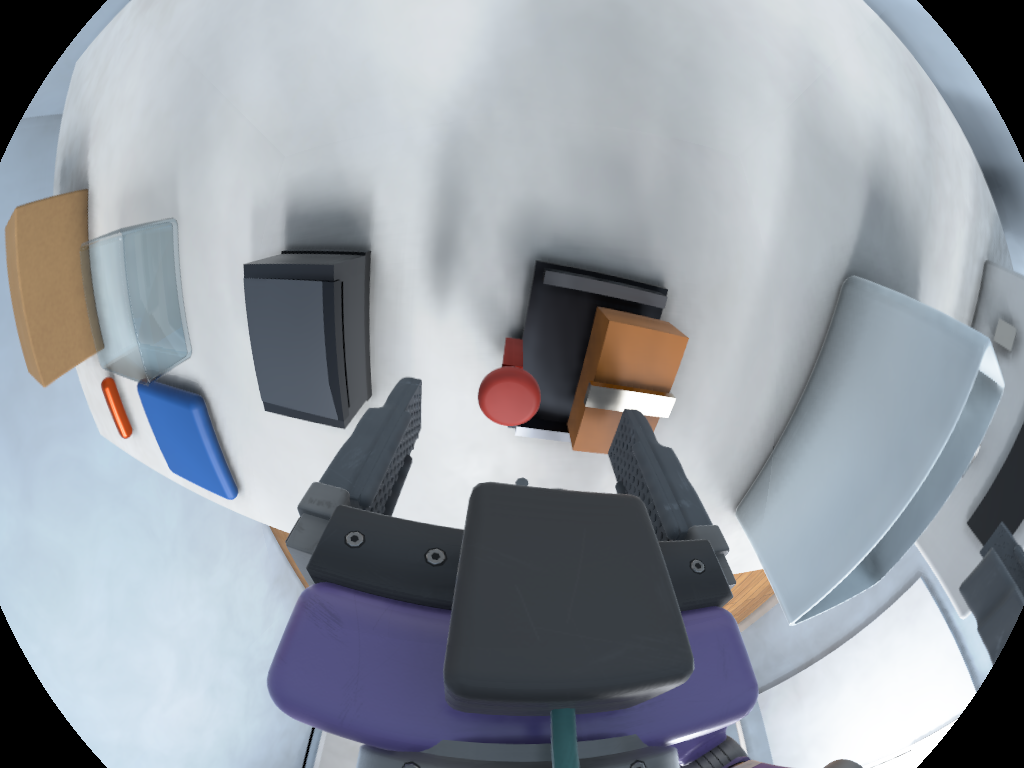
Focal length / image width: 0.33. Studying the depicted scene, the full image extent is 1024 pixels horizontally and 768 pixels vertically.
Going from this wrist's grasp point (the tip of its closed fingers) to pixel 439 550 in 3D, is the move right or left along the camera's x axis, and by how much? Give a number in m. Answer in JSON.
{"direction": "left", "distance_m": 0.019}

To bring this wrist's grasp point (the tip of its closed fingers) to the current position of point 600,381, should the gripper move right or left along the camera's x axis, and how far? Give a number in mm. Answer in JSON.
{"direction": "right", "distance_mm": 40}

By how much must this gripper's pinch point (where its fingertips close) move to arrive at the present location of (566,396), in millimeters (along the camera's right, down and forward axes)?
(31, -9, 56)

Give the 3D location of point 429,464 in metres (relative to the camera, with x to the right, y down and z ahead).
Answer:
(-0.064, 0.063, 0.251)

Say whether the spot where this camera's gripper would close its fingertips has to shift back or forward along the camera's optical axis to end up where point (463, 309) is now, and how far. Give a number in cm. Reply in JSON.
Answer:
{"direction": "forward", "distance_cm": 3.8}

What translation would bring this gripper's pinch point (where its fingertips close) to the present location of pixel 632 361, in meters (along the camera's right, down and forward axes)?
(0.055, -0.028, 0.002)

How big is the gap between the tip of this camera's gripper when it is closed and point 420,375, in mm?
90

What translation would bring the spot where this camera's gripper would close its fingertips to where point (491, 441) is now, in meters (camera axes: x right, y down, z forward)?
(-0.019, 0.025, 0.081)

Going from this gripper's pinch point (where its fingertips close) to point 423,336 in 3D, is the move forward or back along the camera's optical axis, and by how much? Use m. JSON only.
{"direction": "forward", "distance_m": 0.046}

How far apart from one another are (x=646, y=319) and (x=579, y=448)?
0.080 m

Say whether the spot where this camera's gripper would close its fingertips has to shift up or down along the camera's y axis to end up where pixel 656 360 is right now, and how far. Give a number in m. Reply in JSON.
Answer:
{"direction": "up", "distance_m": 0.028}

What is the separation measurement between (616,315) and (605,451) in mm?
77

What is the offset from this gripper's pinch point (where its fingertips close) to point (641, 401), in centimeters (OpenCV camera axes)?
(6.2, -0.8, 0.6)

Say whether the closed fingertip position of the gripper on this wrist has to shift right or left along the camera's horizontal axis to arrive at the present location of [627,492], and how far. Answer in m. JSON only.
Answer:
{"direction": "right", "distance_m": 0.045}

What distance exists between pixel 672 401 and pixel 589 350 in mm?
53

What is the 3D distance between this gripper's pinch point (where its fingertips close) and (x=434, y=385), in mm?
84

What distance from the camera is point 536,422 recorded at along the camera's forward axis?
0.218m

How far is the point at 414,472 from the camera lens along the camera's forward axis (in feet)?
0.839

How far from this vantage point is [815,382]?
0.196 meters

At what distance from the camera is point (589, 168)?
0.155 meters
